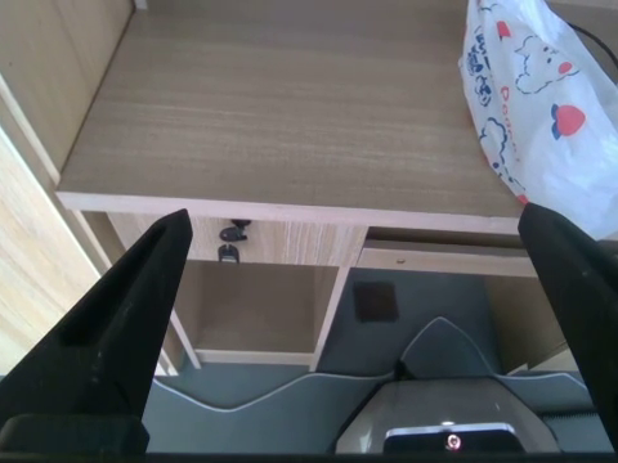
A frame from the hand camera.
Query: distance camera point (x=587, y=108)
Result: It's about 357 mm away.
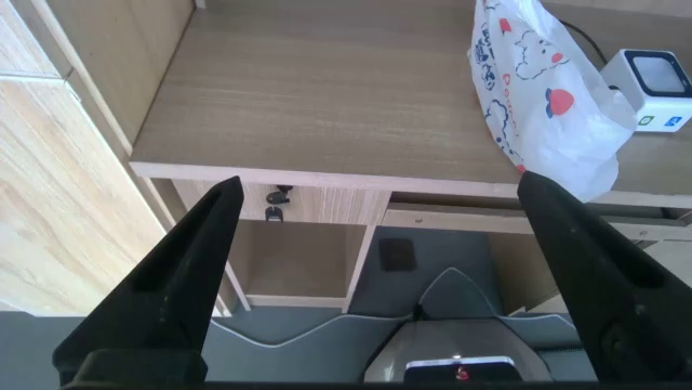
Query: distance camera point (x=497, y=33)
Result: It's about 471 mm away.
